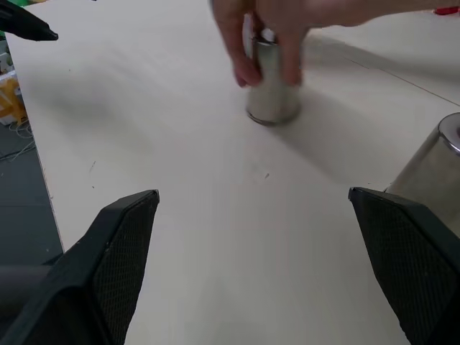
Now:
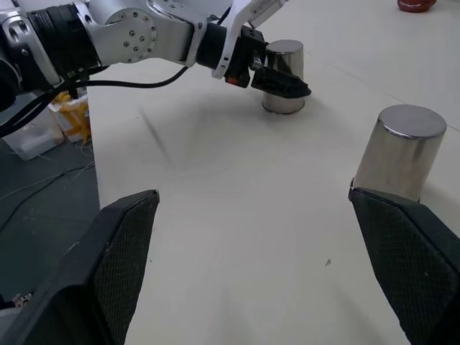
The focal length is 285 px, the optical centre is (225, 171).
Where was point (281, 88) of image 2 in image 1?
moved
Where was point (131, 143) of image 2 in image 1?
[66, 97]
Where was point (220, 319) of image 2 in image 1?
[164, 230]
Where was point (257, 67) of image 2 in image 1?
moved
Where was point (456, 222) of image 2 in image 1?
[362, 135]
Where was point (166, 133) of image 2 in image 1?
[103, 85]
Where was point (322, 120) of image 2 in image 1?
hidden
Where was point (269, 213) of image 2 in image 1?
[206, 144]
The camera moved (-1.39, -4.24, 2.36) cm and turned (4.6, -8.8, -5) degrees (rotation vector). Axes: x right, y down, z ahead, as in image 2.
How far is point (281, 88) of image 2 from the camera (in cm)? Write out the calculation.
Same point in image 1: it moved, so can't triangulate
Depth ≈ 34.0 cm
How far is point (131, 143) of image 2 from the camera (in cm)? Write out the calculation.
Same point in image 1: (66, 97)
Lens distortion: small
Corrected for the turn = (66, 97) rotated by (-4.6, 8.8, 5) degrees = (127, 114)
Disparity in y = 114 - 143 = -29 px
Pixels from centre = 114 - 171 = -57 px
Depth = (focal length × move down - pixels from centre × move ahead) / disparity = (285 × (-4.24) - (-57) × 2.36) / (-29) = (-1208.4 - (-134.52)) / (-29) = -1073.88 / (-29) = 37.0 cm
